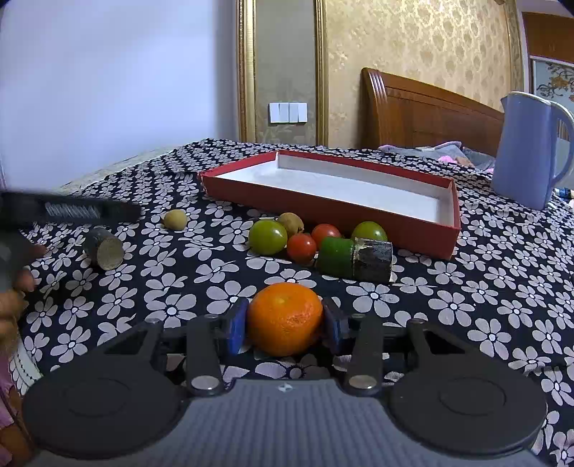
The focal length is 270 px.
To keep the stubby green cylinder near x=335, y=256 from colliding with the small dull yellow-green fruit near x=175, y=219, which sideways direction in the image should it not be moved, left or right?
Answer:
left
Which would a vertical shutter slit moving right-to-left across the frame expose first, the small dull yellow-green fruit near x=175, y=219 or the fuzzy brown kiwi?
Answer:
the fuzzy brown kiwi
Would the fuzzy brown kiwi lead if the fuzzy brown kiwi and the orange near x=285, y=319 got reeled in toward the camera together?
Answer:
no
